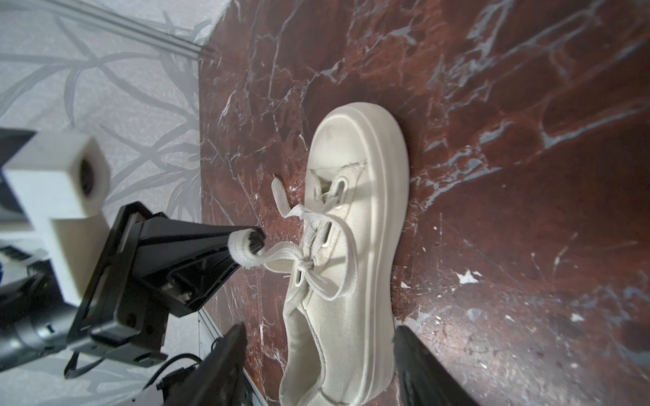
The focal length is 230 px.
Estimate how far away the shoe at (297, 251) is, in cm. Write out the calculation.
Physical span ≈ 13.1 cm
Edges: (229, 246), (393, 259)
Span in the image = √((393 - 229)² + (259 - 246)²) = 165 px
Depth = focal length × physical span / span in the image = 230 × 13.1 / 165 = 18.3 cm
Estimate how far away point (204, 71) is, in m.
0.616
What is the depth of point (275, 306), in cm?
37.2
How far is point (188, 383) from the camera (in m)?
0.067
